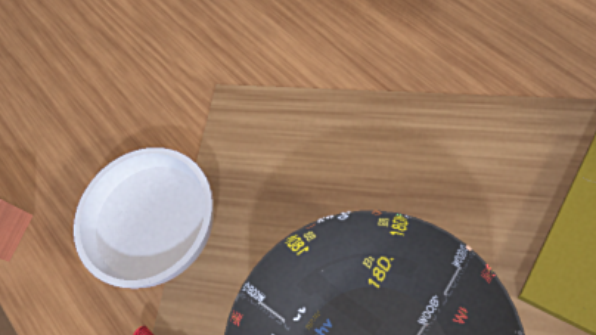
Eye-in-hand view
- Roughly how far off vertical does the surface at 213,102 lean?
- 85°
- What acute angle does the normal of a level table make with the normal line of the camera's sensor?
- 27°
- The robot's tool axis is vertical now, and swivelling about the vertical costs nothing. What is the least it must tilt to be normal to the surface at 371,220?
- 79°
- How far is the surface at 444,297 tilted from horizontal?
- 47°
